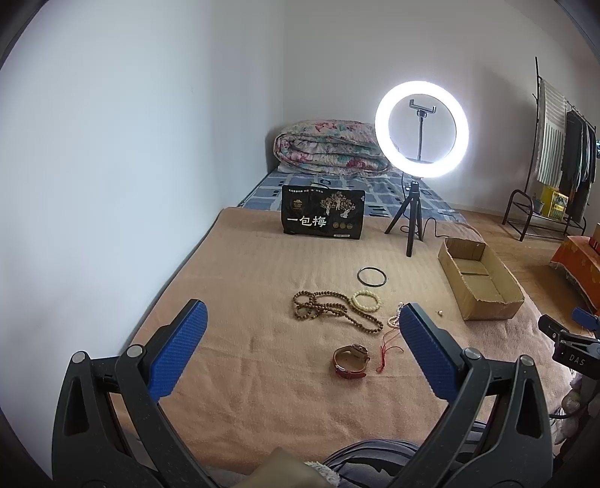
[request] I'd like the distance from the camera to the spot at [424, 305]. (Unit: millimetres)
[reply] 428 millimetres.
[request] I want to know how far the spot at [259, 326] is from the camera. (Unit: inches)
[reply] 15.5 inches.
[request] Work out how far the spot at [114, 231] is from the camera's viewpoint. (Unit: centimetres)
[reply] 31.9 centimetres.
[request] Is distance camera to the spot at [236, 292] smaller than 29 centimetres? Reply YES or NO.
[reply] NO.
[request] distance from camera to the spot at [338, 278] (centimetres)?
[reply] 51.6 centimetres.
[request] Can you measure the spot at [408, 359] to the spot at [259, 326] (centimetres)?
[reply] 27.1 centimetres.
